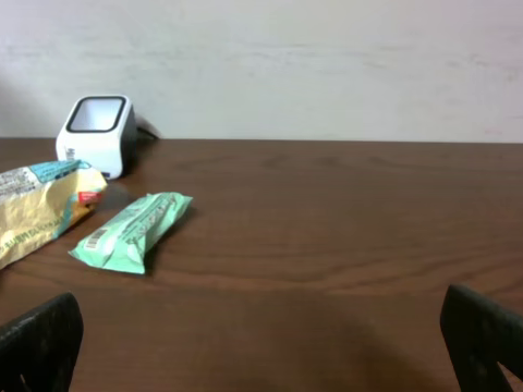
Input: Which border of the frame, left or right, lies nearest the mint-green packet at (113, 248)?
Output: left
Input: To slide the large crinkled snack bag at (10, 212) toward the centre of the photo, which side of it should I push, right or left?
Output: left
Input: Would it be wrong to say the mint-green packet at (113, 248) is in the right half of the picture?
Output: yes
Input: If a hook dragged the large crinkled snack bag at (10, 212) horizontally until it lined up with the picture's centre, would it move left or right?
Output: right
